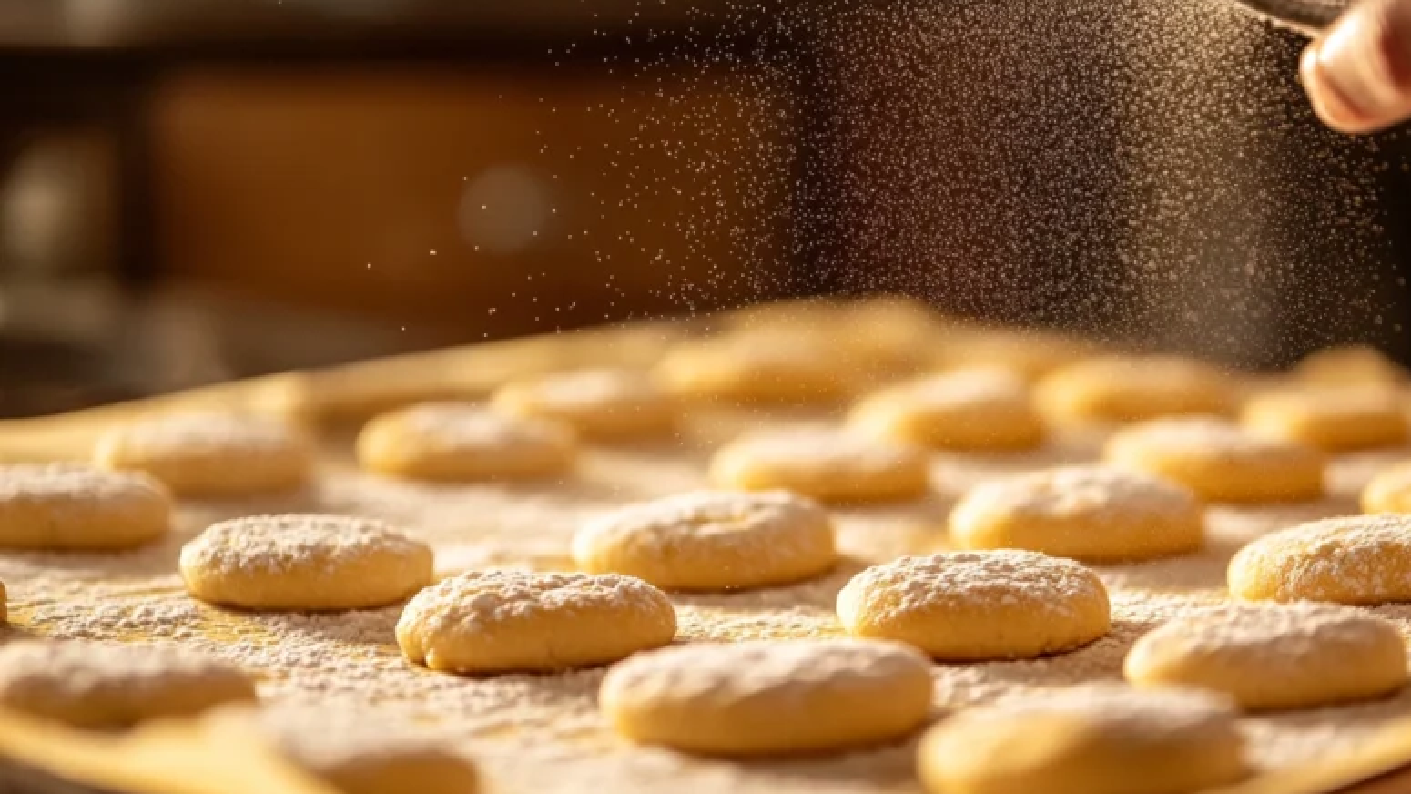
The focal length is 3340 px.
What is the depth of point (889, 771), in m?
0.537
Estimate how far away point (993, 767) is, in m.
0.502
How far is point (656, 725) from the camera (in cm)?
54.9
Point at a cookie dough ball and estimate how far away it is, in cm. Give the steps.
Pixel: (769, 698)
Opposite edges: (601, 702), (929, 691)
Size in the image = √((929 - 601)² + (702 - 691)²) = 328 px
True size ≈ 5.4 cm
Depth = focal length · true size / size in the image = 3340 · 5.4 / 328 = 55.0 cm
